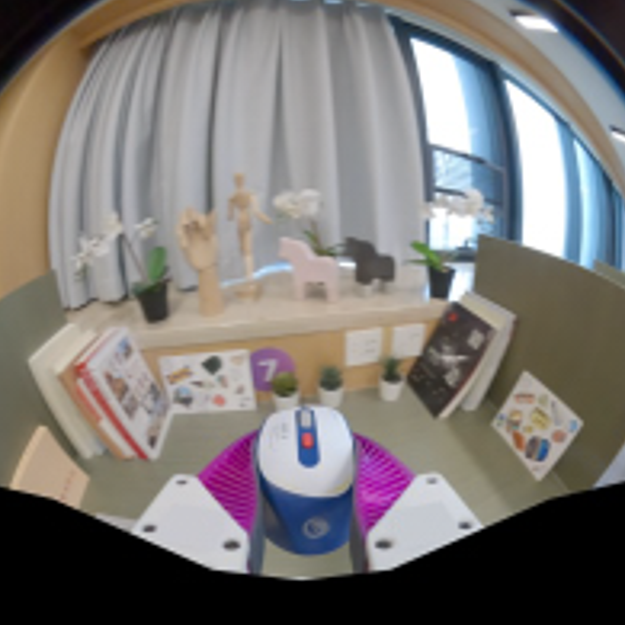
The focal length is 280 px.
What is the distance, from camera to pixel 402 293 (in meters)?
0.730

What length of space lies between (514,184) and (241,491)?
68.36 inches

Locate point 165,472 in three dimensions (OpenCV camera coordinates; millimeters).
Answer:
(-285, 309, 422)

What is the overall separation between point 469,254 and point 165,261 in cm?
135.2

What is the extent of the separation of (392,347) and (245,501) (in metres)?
0.620

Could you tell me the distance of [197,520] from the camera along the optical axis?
0.215 feet

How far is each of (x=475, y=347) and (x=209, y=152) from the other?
93.7cm

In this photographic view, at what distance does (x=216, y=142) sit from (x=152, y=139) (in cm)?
28.8

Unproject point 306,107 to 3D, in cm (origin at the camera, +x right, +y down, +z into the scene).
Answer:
(-1.4, -71.4, 77.8)

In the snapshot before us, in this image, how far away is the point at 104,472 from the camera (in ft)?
1.251

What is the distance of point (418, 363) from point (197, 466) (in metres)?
0.571

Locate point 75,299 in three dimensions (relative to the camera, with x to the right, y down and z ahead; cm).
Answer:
(-81.8, -5.8, 70.5)

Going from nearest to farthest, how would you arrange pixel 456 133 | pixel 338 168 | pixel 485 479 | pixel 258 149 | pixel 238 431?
pixel 485 479 → pixel 238 431 → pixel 258 149 → pixel 338 168 → pixel 456 133

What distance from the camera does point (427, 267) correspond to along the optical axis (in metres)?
0.685

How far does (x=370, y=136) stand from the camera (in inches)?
32.15

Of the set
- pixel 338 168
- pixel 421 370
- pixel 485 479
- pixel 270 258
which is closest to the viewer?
pixel 485 479

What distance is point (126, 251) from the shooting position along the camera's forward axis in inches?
28.37

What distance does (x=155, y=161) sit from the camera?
2.569ft

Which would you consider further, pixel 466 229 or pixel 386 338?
pixel 466 229

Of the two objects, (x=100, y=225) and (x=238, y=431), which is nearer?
(x=238, y=431)

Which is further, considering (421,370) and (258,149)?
(258,149)

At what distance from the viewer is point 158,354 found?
1.821ft

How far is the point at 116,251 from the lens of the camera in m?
0.682
